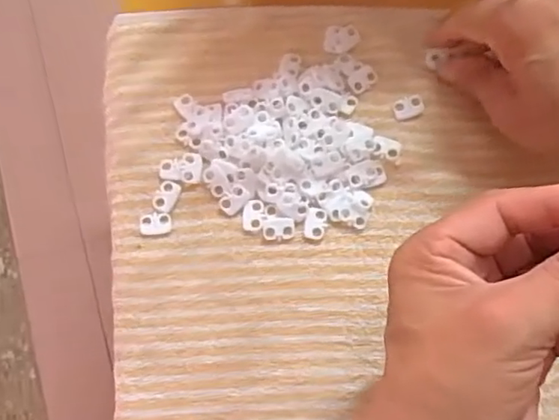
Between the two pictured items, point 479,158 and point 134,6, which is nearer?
point 479,158

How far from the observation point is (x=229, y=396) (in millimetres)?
310

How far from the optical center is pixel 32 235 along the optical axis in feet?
2.803

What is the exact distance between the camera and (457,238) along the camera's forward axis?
22.5 centimetres

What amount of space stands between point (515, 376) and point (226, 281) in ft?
0.576

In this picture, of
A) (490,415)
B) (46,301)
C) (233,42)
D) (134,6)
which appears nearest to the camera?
(490,415)

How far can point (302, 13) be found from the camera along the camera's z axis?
0.356 meters

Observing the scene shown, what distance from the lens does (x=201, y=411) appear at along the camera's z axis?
1.009 feet

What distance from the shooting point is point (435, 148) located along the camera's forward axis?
0.338m

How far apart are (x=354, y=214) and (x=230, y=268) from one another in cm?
7.9

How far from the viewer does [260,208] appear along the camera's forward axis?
329 mm

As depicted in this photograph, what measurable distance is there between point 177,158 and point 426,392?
0.667ft

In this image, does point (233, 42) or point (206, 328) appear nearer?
point (206, 328)

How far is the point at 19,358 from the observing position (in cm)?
80.3

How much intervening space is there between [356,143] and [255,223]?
77 mm

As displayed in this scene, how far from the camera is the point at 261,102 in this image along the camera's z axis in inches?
13.42

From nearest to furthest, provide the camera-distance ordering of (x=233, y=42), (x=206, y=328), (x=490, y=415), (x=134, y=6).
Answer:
(x=490, y=415) < (x=206, y=328) < (x=233, y=42) < (x=134, y=6)

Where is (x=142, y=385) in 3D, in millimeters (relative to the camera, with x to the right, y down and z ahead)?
(-76, 97, 312)

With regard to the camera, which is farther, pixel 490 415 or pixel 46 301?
pixel 46 301

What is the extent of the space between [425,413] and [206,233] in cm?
17.3

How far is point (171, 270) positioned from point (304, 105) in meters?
0.125

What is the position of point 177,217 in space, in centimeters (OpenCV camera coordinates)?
(-6.0, 0.4, 33.2)

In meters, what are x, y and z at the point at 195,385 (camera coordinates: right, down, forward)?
(-0.046, 0.096, 0.311)
